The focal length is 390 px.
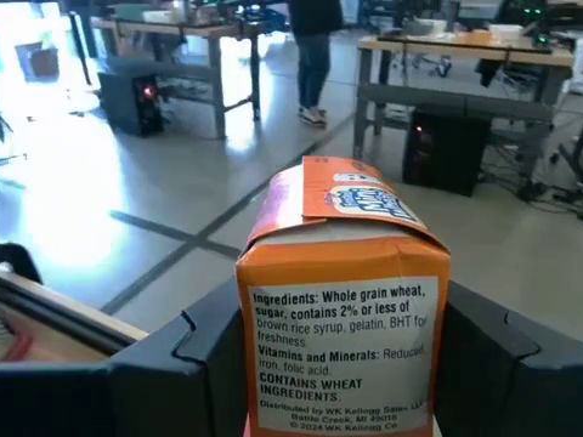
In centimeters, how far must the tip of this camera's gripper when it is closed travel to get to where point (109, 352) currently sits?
38.6

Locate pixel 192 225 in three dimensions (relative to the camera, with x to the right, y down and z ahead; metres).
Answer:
(-0.536, 0.035, 2.163)

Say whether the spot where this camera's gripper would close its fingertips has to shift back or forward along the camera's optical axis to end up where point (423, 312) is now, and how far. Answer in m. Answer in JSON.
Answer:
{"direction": "back", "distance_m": 0.036}

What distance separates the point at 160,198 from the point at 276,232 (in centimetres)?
246.8

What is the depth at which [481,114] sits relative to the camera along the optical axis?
7.425ft

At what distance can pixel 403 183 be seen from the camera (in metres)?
2.60

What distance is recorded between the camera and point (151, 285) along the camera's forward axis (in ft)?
5.77

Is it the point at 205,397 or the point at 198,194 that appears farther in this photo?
the point at 198,194

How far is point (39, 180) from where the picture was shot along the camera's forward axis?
8.579 ft

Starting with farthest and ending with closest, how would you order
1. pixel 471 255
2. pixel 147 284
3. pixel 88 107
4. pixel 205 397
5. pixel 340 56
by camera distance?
pixel 340 56 > pixel 88 107 > pixel 471 255 > pixel 147 284 > pixel 205 397

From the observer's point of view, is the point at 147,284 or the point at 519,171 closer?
the point at 147,284

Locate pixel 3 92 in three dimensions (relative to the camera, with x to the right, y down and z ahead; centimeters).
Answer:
(-283.8, -123.9, 391.2)

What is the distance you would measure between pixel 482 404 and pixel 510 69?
3886 mm

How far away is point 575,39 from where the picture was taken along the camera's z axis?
2369mm

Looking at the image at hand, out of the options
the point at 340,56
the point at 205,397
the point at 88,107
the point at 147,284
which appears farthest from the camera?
the point at 340,56

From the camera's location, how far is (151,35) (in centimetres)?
335.4

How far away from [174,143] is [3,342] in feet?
9.56

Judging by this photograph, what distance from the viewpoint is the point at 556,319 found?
1600 millimetres

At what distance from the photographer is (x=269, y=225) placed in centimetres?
8.0

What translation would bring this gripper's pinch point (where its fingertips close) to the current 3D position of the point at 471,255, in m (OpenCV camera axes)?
(0.898, 0.169, 1.856)

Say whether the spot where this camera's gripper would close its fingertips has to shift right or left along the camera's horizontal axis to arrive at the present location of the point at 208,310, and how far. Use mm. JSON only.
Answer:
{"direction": "left", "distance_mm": 29}

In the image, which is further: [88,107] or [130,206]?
[88,107]

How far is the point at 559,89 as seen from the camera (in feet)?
7.46

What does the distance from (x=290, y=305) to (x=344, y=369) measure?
0.02 meters

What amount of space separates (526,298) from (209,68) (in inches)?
102.28

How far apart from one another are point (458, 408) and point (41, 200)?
277.1 cm

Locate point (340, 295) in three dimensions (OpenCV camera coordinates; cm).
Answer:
(0.9, 1.4, 7.1)
